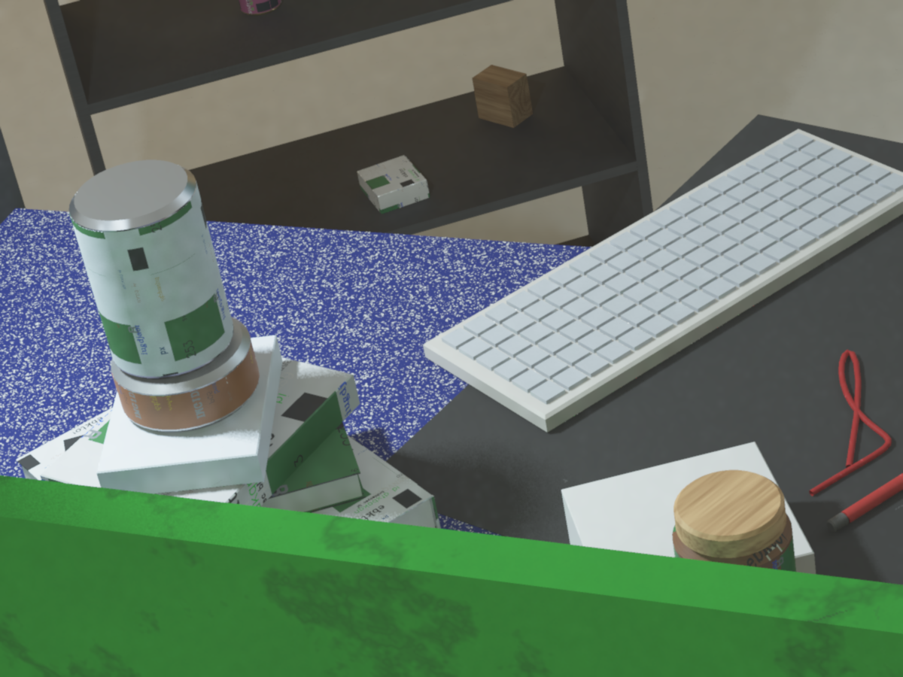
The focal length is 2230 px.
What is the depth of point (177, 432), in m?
1.32
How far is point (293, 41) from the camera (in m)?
2.73
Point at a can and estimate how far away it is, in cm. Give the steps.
Position in the image: (152, 268)
Endpoints: (122, 164), (185, 374)
Span in the image = √((185 - 122)² + (374 - 164)²) = 219 px
Real span ≈ 12.7 cm
Distance = focal length · real span / span in the image = 2230 · 12.7 / 219 = 129.3 cm
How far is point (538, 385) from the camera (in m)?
1.44
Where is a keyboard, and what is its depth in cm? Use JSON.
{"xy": [670, 278], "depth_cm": 151.8}
